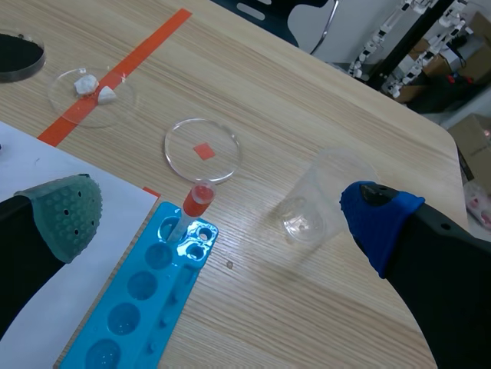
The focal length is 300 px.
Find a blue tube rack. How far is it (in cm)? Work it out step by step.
Pixel: (146, 299)
Endpoints: (111, 281), (177, 322)
Size in pixels = sqrt((177 - 111)^2 + (322 - 281)^2) = 78 px
Physical size: about 5.4 cm
Depth = focal length * physical size / size in pixels = 300 * 5.4 / 78 = 20.8 cm
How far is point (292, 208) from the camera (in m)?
0.301
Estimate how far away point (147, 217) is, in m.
0.282
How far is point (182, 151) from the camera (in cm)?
33.0
